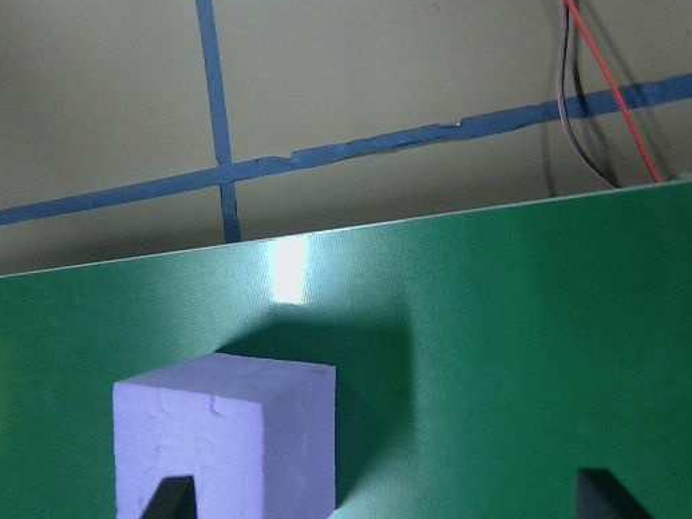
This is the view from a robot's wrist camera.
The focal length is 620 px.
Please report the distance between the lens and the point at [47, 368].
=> The camera is 29.9 centimeters from the point at [47, 368].
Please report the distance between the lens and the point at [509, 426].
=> The camera is 21.4 centimeters from the point at [509, 426].
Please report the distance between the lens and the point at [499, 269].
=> The camera is 21.0 centimeters from the point at [499, 269].
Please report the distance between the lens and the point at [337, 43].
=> The camera is 30.8 centimeters from the point at [337, 43].
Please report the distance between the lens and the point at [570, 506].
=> The camera is 20.9 centimeters from the point at [570, 506].
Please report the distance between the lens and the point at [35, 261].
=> The camera is 40.1 centimeters from the point at [35, 261].
